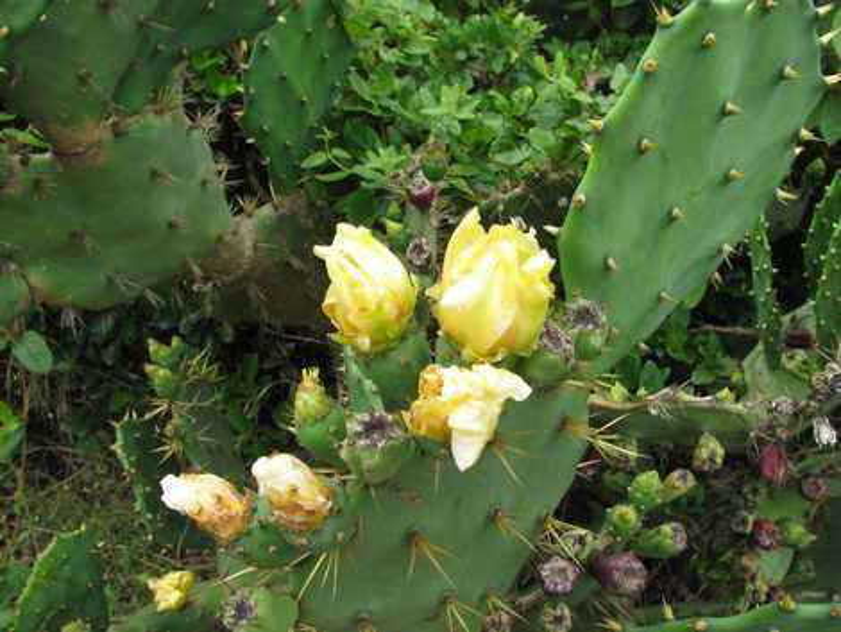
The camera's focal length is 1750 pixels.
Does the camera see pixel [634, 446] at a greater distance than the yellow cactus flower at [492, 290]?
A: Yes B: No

A

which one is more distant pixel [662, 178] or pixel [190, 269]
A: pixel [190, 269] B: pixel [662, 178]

A

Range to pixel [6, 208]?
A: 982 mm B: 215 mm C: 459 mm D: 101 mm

A

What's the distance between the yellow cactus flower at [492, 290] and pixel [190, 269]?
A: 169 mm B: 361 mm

B

